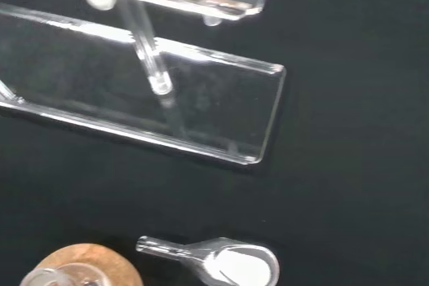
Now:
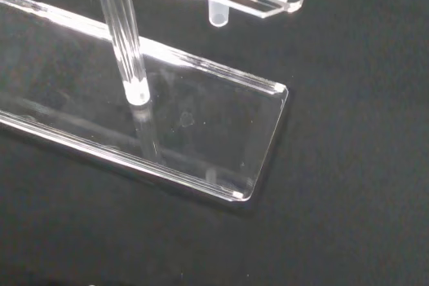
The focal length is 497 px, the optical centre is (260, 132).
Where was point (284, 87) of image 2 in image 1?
[282, 67]
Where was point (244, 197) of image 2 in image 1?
[255, 160]
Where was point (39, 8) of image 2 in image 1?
[74, 23]
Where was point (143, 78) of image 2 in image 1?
[164, 72]
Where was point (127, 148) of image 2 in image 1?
[159, 131]
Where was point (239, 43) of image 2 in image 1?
[241, 33]
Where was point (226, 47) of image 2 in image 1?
[230, 38]
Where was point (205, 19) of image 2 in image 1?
hidden
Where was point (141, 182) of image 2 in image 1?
[172, 155]
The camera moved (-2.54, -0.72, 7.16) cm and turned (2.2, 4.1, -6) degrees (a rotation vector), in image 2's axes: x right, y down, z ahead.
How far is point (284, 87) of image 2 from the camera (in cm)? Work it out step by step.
In image 1: (282, 67)
Lens distortion: small
With the camera's turn undone = (282, 67) rotated by (-2.2, -4.1, 6) degrees = (252, 87)
Parallax in x = 252 - 284 = -32 px
Pixels from centre = 252 - 260 = -8 px
Depth = (focal length · move right - pixels from centre · move ahead) / parallax = (497 · (-2.54) - (-8) · 7.16) / (-32) = (-1262.38 - (-57.28)) / (-32) = -1205.1 / (-32) = 37.7 cm
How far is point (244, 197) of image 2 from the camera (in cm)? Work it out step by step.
In image 1: (255, 160)
Lens distortion: small
With the camera's turn undone = (255, 160) rotated by (-2.2, -4.1, 6) degrees = (215, 177)
Parallax in x = 215 - 244 = -29 px
Pixels from centre = 215 - 260 = -45 px
Depth = (focal length · move right - pixels from centre · move ahead) / parallax = (497 · (-2.54) - (-45) · 7.16) / (-29) = (-1262.38 - (-322.2)) / (-29) = -940.18 / (-29) = 32.4 cm
